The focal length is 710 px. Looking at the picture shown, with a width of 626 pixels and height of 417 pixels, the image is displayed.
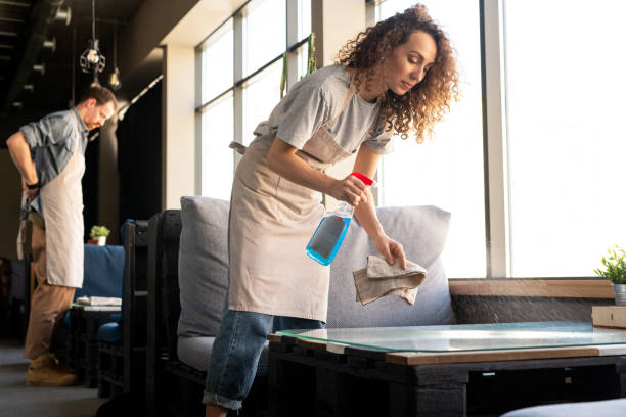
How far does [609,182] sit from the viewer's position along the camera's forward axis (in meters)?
2.44

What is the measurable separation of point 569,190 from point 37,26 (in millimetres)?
5687

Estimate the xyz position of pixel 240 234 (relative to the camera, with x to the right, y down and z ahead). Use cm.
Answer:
(-18, 6, 173)

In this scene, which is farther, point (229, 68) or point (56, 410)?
point (229, 68)

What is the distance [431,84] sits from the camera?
179 cm

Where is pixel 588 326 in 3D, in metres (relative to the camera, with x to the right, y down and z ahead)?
(0.65, 0.28, 1.66)

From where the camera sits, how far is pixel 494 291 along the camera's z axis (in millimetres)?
2480

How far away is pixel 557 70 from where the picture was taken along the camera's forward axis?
270cm

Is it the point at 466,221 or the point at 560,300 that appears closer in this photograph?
the point at 560,300

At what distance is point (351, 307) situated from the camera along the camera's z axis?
238 cm

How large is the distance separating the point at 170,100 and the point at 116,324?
383cm

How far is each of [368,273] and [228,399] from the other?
0.46 m

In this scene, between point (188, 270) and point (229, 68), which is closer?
point (188, 270)

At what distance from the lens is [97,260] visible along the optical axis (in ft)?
14.4

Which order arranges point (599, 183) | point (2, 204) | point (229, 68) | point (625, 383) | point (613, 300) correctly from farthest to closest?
point (2, 204)
point (229, 68)
point (599, 183)
point (613, 300)
point (625, 383)

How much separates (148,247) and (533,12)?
1775 millimetres

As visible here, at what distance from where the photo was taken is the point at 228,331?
5.56 feet

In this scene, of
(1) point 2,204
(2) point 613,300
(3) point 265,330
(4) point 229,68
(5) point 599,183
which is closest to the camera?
(3) point 265,330

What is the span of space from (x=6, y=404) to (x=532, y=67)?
2624mm

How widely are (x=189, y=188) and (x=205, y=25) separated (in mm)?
1529

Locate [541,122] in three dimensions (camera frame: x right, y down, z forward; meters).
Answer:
(0.89, -0.34, 2.76)

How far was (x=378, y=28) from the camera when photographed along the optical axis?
1741 millimetres

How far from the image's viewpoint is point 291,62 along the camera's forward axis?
16.1 feet
